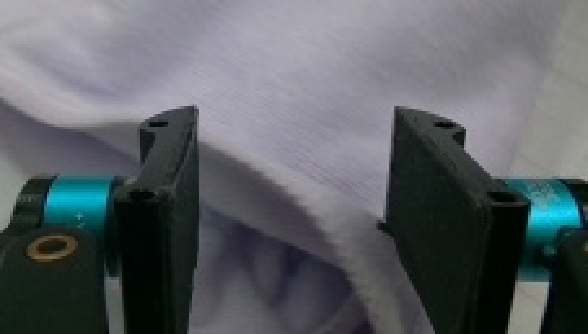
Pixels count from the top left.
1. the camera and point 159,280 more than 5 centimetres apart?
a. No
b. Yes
b
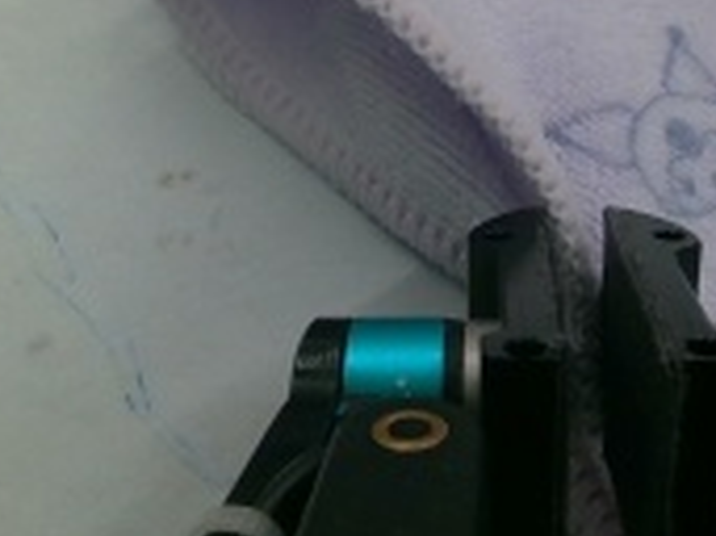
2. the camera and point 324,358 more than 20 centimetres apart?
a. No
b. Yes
a
